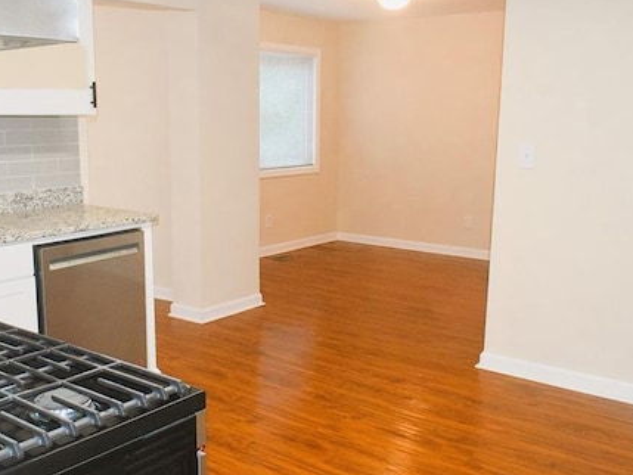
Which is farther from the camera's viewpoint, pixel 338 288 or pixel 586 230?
pixel 338 288

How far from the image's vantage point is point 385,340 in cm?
454

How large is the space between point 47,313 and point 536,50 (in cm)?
272

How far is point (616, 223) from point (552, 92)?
73 cm

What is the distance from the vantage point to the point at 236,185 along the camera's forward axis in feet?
16.2

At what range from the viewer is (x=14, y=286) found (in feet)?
9.19

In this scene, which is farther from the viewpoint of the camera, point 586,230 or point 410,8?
point 410,8

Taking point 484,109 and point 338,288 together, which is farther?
point 484,109

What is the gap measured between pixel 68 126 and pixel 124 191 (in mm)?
1555

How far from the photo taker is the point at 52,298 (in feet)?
9.69

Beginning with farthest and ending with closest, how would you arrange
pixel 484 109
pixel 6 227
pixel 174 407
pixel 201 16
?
pixel 484 109
pixel 201 16
pixel 6 227
pixel 174 407

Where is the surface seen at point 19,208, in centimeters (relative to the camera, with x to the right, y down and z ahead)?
(-148, -15, 342)

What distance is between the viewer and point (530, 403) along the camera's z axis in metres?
3.58

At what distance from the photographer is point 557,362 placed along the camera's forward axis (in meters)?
3.84

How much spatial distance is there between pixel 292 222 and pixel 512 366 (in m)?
3.85

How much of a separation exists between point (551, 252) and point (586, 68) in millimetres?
941

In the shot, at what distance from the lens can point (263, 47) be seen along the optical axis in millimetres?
6768

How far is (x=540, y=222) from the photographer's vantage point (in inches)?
150

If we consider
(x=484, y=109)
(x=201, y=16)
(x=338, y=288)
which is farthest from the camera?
(x=484, y=109)

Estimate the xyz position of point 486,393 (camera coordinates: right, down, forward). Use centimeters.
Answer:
(88, 81, 369)

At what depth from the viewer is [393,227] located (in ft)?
25.6

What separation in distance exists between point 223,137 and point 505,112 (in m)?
1.89

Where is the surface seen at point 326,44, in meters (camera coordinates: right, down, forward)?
(0.10, -2.07, 7.65)
